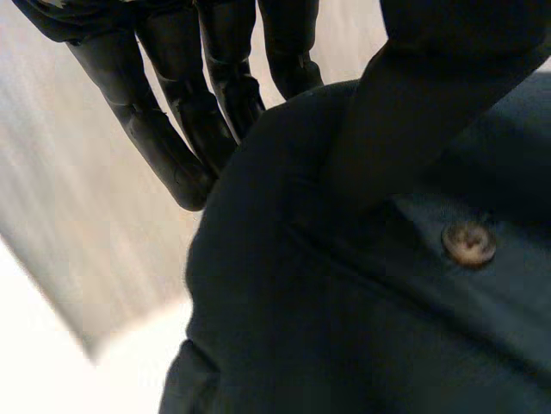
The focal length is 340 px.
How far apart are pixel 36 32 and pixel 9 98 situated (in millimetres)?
107

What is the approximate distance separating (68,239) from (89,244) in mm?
33

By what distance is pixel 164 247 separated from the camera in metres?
0.62

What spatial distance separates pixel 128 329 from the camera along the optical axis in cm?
62.6

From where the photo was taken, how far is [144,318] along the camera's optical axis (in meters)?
0.63

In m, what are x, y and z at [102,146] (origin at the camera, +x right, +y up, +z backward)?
(-0.286, 0.105, -0.552)

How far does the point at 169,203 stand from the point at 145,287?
0.17 meters

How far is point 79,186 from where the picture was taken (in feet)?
1.83

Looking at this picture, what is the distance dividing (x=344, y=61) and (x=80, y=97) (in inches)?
18.13

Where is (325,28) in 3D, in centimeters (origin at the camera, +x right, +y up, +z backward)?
(8.8, 32.7, -60.8)

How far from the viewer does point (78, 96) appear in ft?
1.73

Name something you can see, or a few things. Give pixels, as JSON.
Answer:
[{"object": "cloth", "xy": [370, 328]}, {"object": "small button", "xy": [468, 242]}]

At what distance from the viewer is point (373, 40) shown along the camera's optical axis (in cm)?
63.6

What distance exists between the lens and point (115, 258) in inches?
23.55

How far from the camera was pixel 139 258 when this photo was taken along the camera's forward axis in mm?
609
